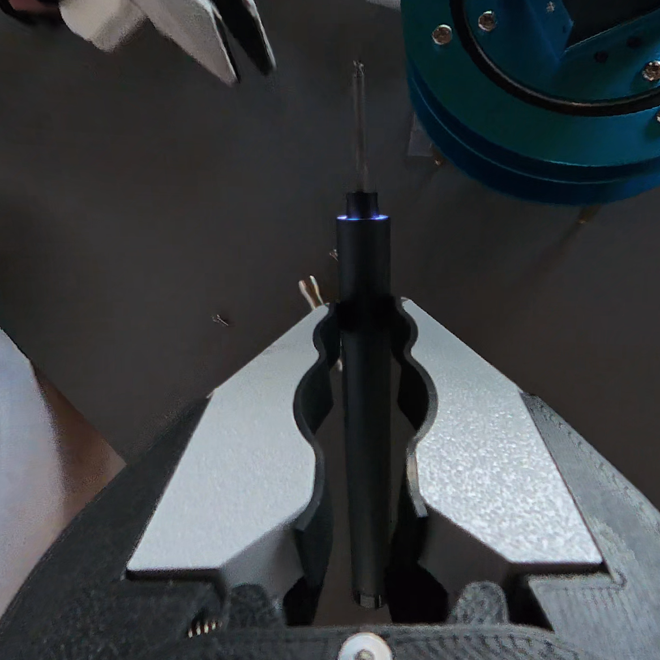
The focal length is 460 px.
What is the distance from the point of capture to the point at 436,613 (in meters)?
0.18

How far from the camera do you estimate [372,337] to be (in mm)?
145

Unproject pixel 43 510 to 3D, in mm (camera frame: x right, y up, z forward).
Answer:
(-136, -88, 231)

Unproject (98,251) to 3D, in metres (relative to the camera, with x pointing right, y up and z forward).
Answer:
(-0.117, 0.039, 0.249)

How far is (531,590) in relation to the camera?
5.7 cm

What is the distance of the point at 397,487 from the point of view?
198 mm

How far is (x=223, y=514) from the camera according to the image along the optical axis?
72 millimetres

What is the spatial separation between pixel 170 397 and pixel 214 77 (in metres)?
0.17

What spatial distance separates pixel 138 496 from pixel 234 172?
0.639 feet

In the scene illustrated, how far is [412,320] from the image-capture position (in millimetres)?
120

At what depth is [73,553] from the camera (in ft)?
0.23

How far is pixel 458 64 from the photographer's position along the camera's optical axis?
141 millimetres

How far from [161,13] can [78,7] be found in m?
0.05

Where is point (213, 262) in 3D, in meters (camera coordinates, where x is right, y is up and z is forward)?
(-0.056, 0.033, 0.234)

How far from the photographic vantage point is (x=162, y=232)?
0.24m
